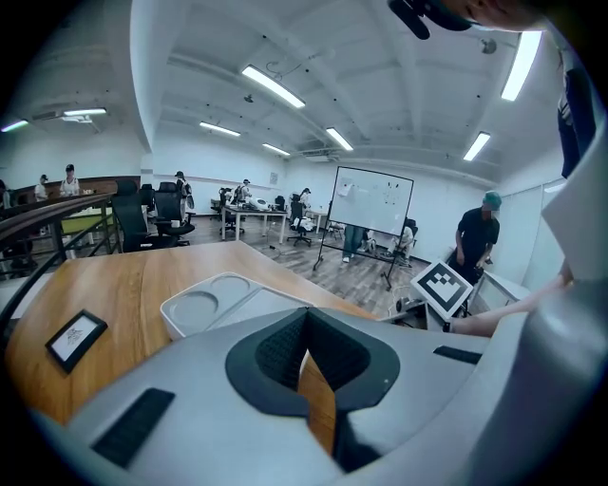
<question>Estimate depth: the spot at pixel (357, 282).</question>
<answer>234.3 cm.</answer>
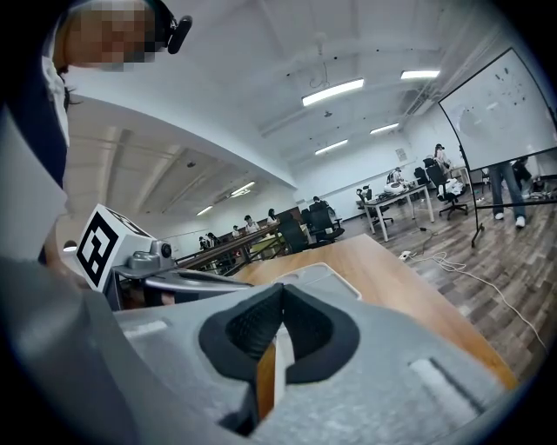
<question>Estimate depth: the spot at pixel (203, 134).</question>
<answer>142.5 cm.</answer>
